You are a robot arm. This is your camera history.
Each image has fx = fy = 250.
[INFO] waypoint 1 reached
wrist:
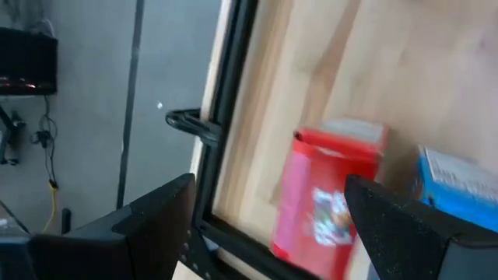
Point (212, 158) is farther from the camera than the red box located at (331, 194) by 17.5 cm.
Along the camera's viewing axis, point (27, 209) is 281.4 cm out.
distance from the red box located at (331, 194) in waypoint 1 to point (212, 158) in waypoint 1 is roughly 19.3 cm
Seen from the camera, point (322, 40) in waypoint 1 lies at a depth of 22.3 cm.
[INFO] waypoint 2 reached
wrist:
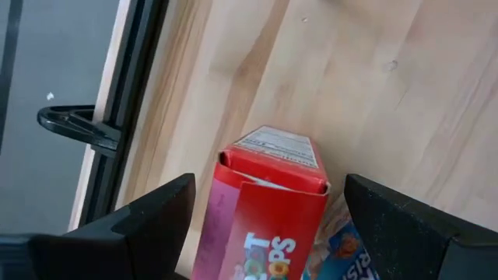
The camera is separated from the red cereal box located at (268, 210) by 8.6 cm.
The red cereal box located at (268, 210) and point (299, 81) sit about 13.2 cm from each other.
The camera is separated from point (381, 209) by 8.3 cm.
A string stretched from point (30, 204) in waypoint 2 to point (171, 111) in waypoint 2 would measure 168.1 cm.
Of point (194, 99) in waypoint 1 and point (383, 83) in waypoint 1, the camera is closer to point (383, 83) in waypoint 1.
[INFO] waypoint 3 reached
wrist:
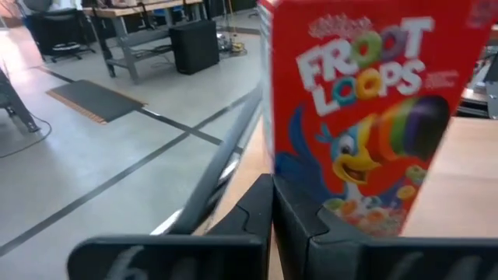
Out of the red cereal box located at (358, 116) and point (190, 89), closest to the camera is the red cereal box located at (358, 116).
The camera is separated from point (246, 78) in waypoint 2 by 20.2 cm.
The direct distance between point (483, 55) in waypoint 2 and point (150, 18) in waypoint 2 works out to 24.2 cm.
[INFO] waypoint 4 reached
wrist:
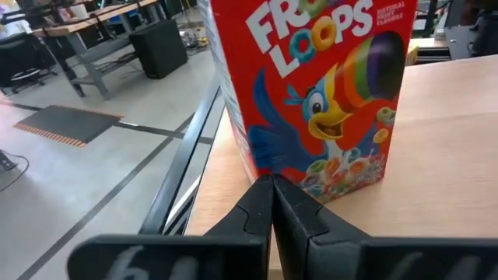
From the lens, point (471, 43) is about 50.6 cm away.
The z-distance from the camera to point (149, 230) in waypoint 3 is 135.2 cm.
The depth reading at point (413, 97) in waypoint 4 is 20.4 cm.
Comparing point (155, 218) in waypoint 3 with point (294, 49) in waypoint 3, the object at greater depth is point (155, 218) in waypoint 3.
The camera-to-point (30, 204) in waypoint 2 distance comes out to 138.4 cm.
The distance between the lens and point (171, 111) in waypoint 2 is 21.9 cm.
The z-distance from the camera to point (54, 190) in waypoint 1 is 243.2 cm.
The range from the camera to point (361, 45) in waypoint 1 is 20.8 cm.
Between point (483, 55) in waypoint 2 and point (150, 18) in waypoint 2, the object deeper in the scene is point (150, 18) in waypoint 2.
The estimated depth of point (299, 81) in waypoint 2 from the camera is 19.4 cm.
